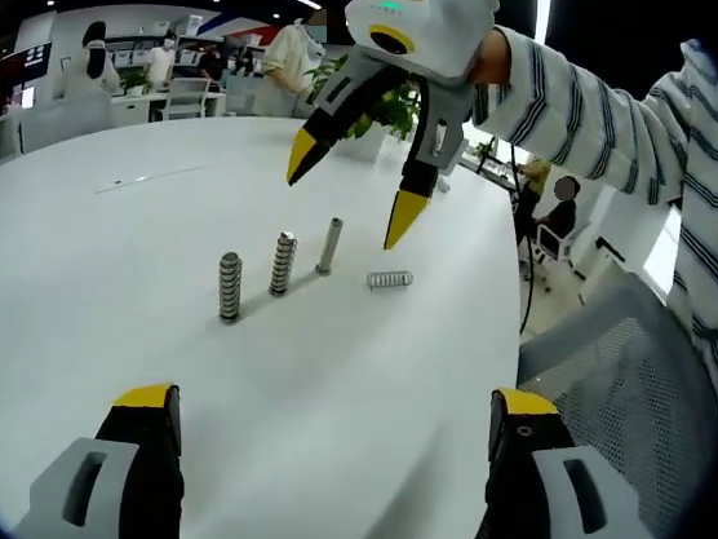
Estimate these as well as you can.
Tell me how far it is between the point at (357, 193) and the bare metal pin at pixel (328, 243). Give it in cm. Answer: About 29 cm.
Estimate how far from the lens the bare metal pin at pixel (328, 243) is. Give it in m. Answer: The camera is 0.26 m from the bare metal pin at pixel (328, 243).
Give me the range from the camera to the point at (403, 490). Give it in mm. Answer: 125 mm, roughly.
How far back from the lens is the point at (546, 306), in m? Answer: About 2.25 m from the camera.
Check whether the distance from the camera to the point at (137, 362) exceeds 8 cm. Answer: yes
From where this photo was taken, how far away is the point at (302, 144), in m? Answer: Maybe 0.20 m.
